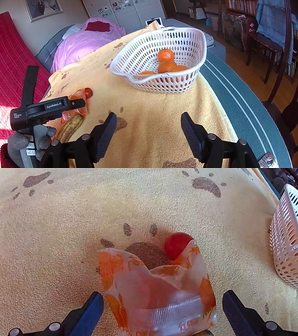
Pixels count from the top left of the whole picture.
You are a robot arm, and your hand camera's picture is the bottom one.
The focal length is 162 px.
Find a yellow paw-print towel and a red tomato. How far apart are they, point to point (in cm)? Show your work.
Yellow paw-print towel: at (85, 192), depth ≈ 15.7 cm
Red tomato: at (176, 245), depth ≈ 13.9 cm
Difference across the image ≈ 11.3 cm
Depth difference = 15.7 − 13.9 = 1.8 cm
Distance = √(difference across the image² + depth difference²) = √(11.3² + 1.8²) = 11.4 cm
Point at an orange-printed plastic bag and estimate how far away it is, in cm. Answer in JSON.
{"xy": [156, 300], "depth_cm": 8.5}
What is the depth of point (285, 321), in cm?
14.9
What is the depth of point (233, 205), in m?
0.215
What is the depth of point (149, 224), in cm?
16.6
